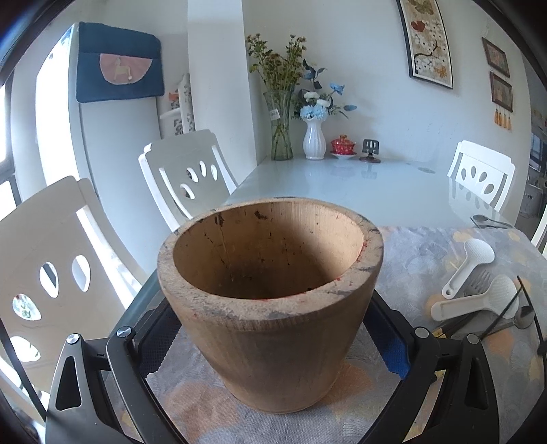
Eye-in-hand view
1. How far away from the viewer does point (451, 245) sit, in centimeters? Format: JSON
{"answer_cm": 25.6}
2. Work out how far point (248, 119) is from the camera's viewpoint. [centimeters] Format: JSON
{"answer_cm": 75.4}
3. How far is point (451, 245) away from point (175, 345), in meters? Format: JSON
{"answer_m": 0.416}
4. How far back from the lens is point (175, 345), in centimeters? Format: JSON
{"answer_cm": 16.7}
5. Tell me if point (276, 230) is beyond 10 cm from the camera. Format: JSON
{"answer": true}
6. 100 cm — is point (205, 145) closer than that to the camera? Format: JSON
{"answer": true}
